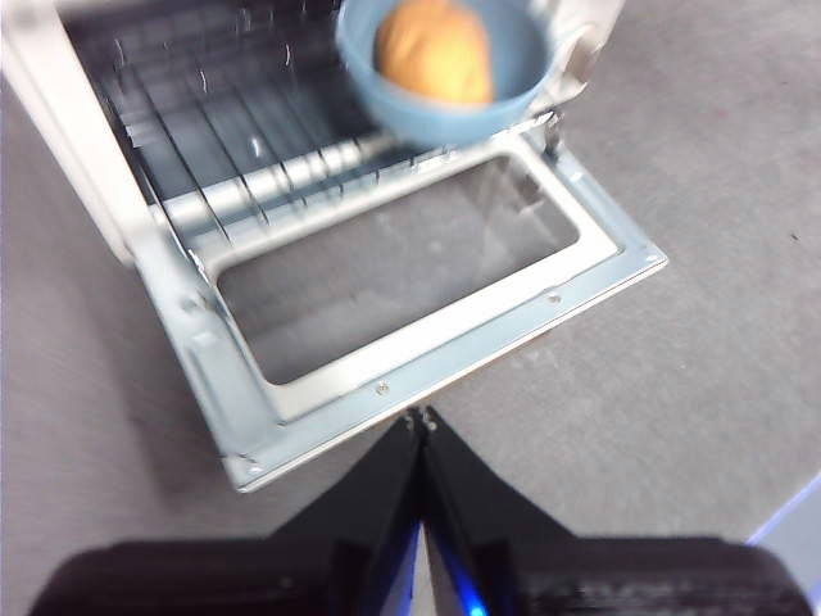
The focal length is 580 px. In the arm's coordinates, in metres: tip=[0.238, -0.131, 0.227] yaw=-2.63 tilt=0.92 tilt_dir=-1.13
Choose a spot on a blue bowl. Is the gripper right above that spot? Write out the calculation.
Blue bowl: pixel (426, 122)
Spot straight below the gripper: (383, 585)
Offset right in the image ~ 0.011 m
Offset up in the image ~ 0.207 m
Image right, in the arm's axes = (cos(yaw), sin(yaw)) = (cos(-2.63), sin(-2.63)) = (-0.872, -0.490)
Image up, in the arm's axes = (-sin(yaw), cos(yaw)) = (0.490, -0.872)
Move = offset right * image right + offset up * image up = 0.011 * (-0.872, -0.490) + 0.207 * (0.490, -0.872) = (0.092, -0.186) m
New position = tip + move = (0.238, -0.131) + (0.092, -0.186) = (0.330, -0.317) m
Distance to move = sqrt(0.092**2 + (-0.186)**2) = 0.208 m
Lined up (within 0.02 m)? 0.208 >= 0.02, so no
